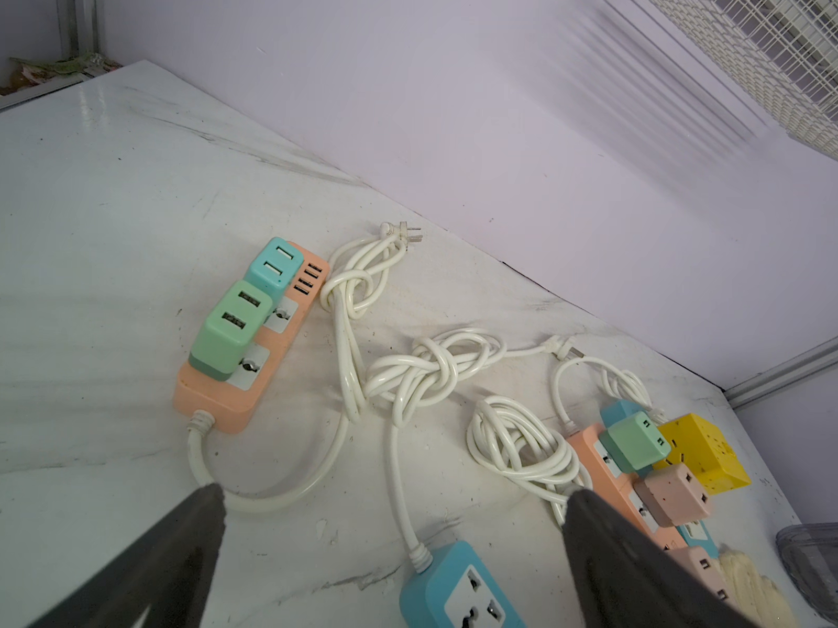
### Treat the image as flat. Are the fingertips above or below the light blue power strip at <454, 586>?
Above.

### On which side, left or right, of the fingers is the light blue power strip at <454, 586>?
Right.

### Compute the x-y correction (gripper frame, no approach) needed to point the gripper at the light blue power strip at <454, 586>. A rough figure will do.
1 in to the right / 6 in down.

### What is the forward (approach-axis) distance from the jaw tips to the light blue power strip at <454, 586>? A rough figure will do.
About 2 in.

